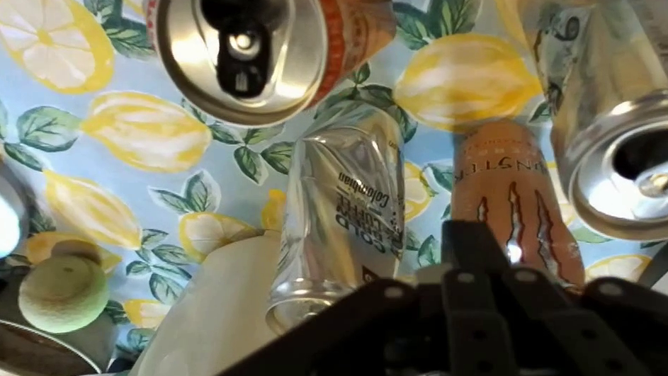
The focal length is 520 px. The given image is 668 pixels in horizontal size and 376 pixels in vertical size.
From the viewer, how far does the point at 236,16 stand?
154mm

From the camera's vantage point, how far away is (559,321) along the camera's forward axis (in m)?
0.099

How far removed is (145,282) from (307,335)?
1.453 feet

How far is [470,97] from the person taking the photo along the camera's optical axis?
0.317 metres

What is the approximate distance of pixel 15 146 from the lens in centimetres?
40.8

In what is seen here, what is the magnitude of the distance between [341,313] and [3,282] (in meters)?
0.526

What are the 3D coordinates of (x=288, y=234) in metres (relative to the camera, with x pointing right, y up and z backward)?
(-0.023, -0.023, -0.265)

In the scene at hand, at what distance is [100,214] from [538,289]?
409 millimetres

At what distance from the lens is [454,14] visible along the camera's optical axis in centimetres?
28.4

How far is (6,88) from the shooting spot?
37.2cm

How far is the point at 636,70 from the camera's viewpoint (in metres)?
0.155

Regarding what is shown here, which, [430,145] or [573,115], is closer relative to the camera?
[573,115]

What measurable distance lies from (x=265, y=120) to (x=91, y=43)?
0.221 metres

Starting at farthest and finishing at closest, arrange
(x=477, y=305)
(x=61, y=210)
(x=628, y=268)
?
1. (x=61, y=210)
2. (x=628, y=268)
3. (x=477, y=305)

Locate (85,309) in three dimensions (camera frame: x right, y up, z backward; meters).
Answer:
(-0.212, -0.105, -0.465)

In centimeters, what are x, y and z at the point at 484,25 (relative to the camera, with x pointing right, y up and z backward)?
(8.4, 9.1, -28.5)

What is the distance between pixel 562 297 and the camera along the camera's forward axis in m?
0.116

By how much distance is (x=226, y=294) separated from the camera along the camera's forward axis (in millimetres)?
391

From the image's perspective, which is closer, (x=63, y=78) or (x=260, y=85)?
(x=260, y=85)

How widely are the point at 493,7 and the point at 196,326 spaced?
28.8 cm

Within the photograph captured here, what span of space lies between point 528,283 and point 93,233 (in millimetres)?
431

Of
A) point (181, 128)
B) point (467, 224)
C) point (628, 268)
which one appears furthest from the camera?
point (628, 268)

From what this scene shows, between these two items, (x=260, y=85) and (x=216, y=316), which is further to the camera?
(x=216, y=316)
